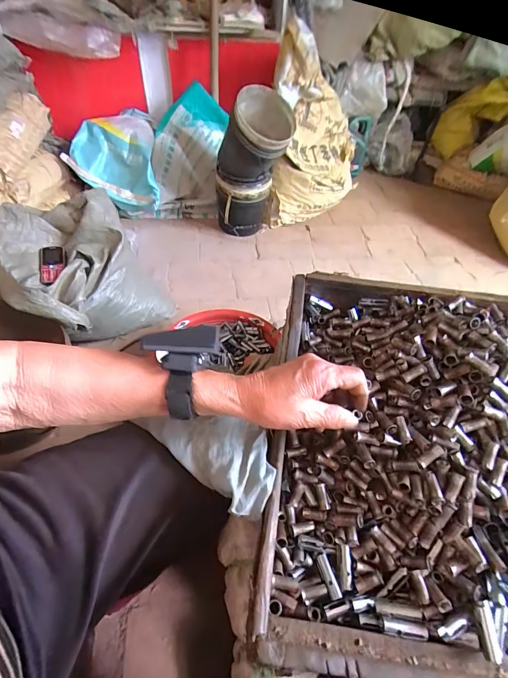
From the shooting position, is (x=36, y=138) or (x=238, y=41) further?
(x=238, y=41)

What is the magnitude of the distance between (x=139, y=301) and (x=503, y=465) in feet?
2.952

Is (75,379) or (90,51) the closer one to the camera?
(75,379)

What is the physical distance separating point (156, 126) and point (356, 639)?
1.640 m

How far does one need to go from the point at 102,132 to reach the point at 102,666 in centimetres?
149.8

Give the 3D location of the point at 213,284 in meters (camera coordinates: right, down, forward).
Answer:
(-0.152, -0.201, 1.264)

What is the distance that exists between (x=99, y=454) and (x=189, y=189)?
142.9 cm

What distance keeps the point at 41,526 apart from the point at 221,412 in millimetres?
213

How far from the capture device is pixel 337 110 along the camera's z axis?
1.507m

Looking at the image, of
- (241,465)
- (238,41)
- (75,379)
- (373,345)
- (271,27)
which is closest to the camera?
(75,379)

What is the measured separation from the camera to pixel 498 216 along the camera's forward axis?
1441 millimetres

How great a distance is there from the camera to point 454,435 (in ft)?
1.046

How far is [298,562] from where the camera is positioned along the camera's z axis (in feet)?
1.075

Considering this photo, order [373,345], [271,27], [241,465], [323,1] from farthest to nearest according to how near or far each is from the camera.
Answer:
[323,1] → [271,27] → [373,345] → [241,465]

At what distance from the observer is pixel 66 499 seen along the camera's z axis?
1.138 ft

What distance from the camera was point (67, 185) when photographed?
4.369ft

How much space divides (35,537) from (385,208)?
1.848 meters

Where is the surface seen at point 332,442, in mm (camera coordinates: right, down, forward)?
(85, 113, 370)

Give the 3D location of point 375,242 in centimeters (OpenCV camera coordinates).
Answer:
(52.3, -41.9, 146.5)

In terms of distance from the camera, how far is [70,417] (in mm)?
318

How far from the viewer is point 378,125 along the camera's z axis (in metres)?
1.855

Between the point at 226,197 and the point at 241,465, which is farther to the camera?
the point at 226,197

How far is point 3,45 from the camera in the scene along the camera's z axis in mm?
991
